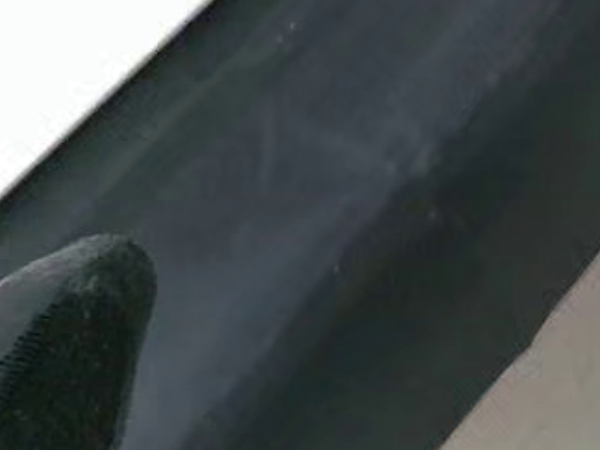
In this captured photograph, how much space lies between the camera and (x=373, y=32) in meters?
0.229

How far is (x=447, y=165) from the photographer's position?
0.688 ft

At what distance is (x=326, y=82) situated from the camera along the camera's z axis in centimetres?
22.7

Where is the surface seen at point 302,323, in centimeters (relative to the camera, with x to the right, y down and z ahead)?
(0.1, 2.6, 20.3)

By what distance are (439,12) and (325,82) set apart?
0.041 m

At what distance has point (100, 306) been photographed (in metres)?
0.086

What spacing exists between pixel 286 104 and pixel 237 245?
0.153ft

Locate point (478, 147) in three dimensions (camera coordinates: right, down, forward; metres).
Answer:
(0.051, -0.022, 0.213)

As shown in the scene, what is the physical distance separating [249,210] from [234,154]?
0.066 ft

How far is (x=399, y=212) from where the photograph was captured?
20.8 centimetres

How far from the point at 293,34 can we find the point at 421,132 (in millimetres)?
58

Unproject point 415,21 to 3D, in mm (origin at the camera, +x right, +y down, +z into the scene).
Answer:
(35, -62, 225)

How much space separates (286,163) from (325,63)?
0.116 ft

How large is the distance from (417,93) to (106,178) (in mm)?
99

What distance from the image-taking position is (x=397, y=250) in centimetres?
21.1

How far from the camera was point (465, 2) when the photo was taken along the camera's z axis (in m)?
0.221

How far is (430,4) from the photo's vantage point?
0.740ft

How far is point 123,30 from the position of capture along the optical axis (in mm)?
251
